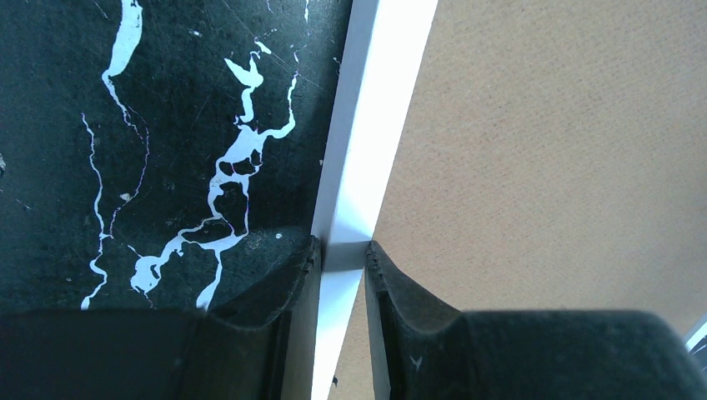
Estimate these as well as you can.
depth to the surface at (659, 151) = 6.8 in.
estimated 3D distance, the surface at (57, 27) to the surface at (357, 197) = 4.1 in.
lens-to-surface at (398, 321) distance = 2.7 in.
